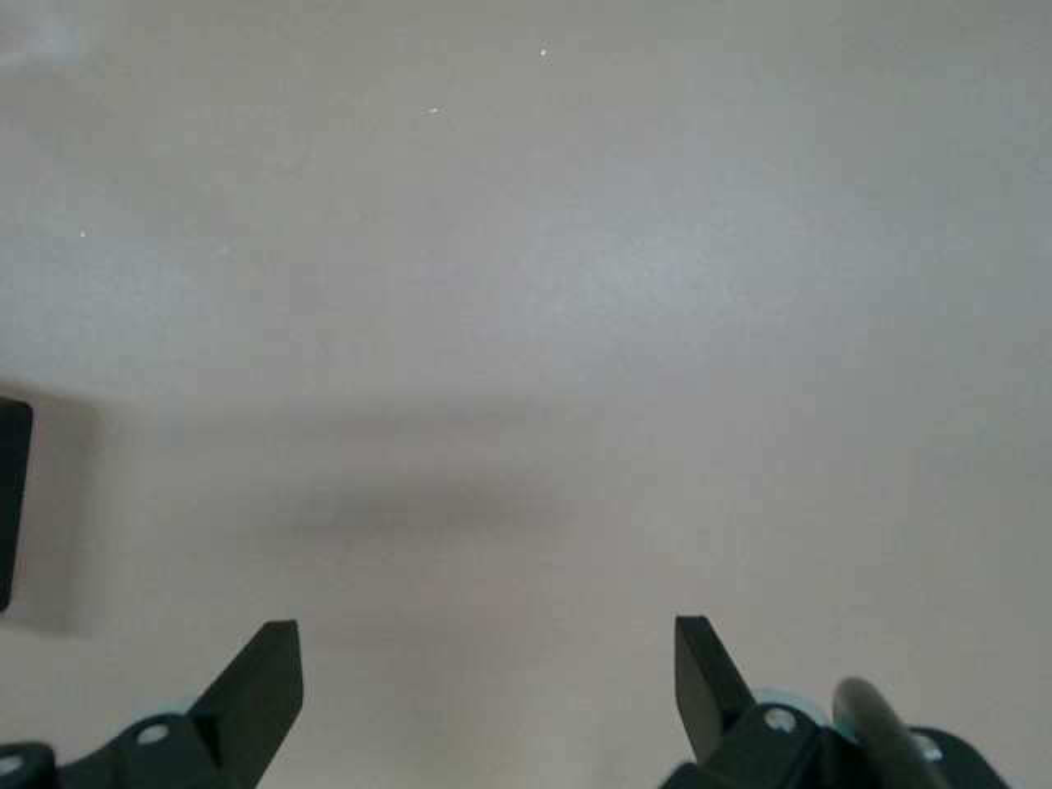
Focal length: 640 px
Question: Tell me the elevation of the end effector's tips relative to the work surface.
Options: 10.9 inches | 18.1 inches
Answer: 18.1 inches

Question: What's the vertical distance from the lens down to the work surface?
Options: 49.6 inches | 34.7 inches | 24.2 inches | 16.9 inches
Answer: 24.2 inches

